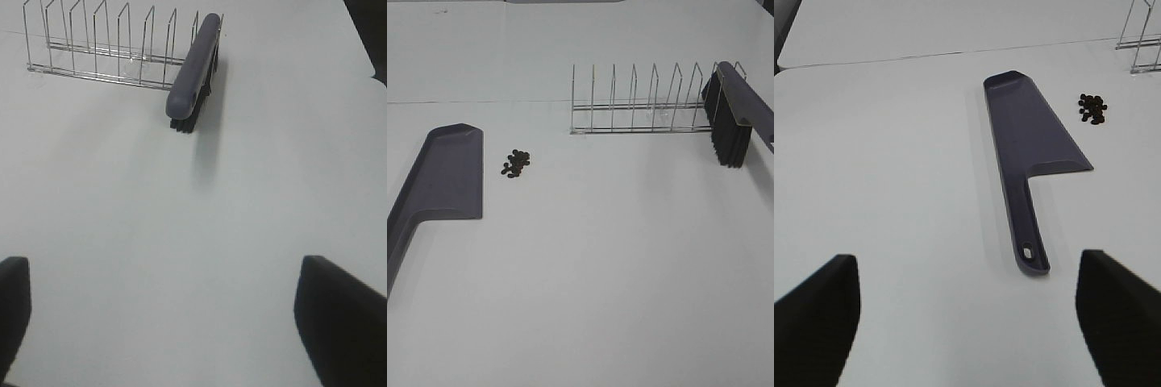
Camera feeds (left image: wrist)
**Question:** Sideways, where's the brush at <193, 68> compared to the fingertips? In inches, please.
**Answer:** right: 1.7 inches

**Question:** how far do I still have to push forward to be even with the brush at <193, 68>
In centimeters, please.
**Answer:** 37.2 centimeters

